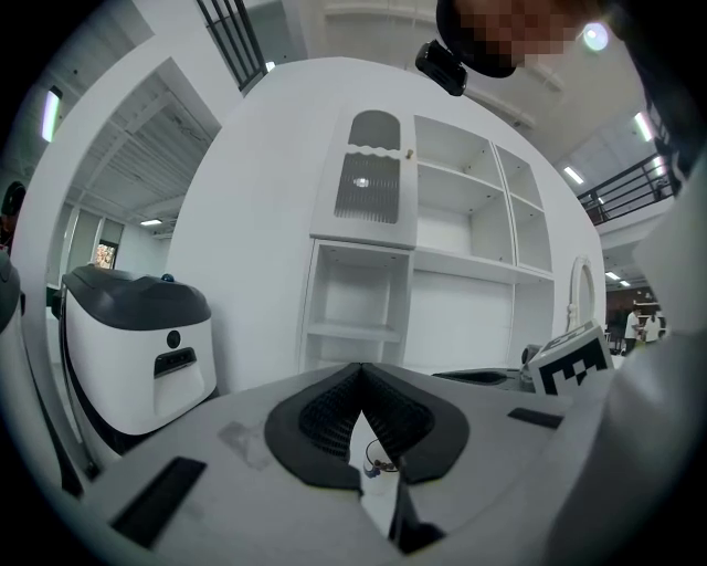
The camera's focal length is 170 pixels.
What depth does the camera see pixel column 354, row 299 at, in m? 0.685m.
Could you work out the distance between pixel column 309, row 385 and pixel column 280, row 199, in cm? 86.6cm.
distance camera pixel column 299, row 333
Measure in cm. 41.6cm.
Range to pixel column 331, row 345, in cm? 66.5cm.
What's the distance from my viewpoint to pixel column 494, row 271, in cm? 51.3cm.
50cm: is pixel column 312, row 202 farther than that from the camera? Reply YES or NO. YES.
